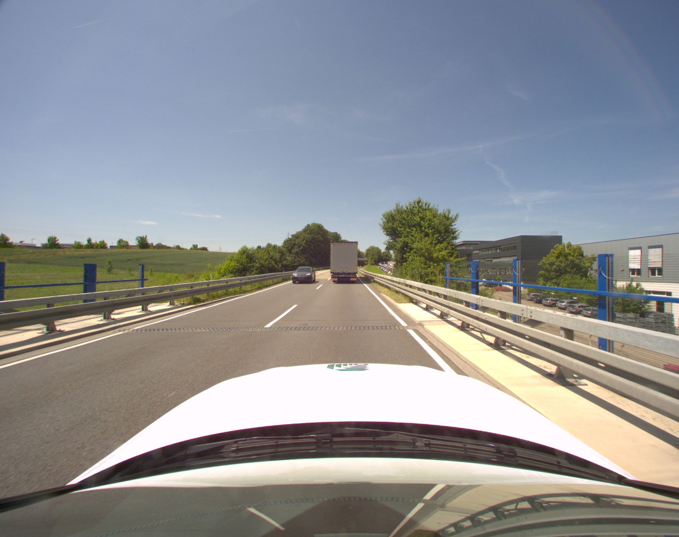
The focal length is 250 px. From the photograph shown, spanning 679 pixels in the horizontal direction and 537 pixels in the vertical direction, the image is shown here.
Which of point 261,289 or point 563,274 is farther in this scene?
point 563,274

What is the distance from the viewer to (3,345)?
485 centimetres

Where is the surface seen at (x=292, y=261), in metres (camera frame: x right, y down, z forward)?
(-14.05, -1.42, 68.40)

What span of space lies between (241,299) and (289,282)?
41.2 ft

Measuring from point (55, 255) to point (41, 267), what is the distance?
1746 centimetres

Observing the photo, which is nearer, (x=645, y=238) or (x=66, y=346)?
(x=66, y=346)

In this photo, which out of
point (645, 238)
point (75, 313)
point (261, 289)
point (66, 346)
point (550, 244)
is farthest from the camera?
point (550, 244)

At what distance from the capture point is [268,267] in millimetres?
53350

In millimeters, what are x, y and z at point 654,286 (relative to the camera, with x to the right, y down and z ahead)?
(53557, 3385, 43834)

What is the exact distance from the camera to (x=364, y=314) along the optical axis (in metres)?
8.11

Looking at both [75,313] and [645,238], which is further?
[645,238]

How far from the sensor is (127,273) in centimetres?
5285

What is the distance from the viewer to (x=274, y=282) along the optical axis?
2452 centimetres

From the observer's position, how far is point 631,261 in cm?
4732

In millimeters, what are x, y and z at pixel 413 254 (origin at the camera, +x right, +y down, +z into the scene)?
(7051, -1218, 25933)

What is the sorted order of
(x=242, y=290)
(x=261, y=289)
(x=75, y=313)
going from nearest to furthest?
(x=75, y=313) → (x=242, y=290) → (x=261, y=289)

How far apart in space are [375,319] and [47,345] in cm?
727

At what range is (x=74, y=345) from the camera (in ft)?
17.1

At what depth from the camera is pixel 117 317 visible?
7477mm

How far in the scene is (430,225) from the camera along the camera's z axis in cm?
2598

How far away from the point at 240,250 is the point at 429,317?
49.2 m

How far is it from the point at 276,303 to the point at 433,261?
53.0ft

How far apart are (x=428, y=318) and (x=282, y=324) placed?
12.9 ft
